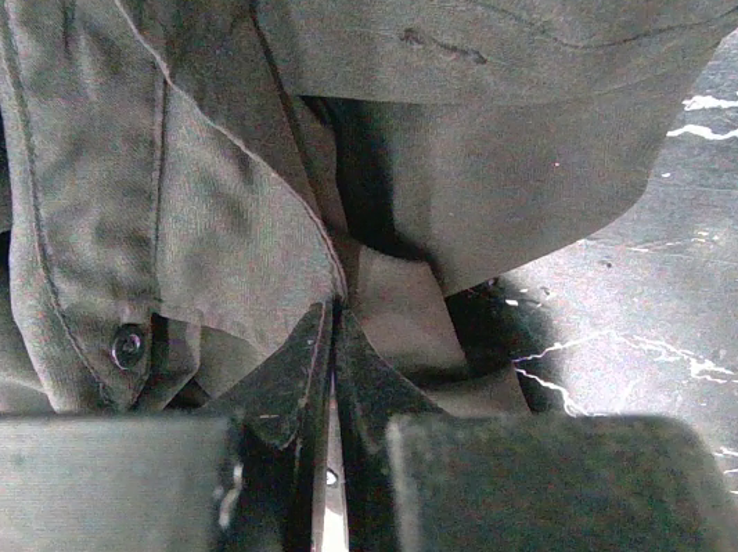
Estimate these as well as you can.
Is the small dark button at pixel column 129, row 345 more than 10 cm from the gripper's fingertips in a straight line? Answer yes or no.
No.
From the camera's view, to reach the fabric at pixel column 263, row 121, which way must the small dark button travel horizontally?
Right.
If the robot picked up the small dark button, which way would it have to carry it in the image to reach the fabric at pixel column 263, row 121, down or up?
Up.
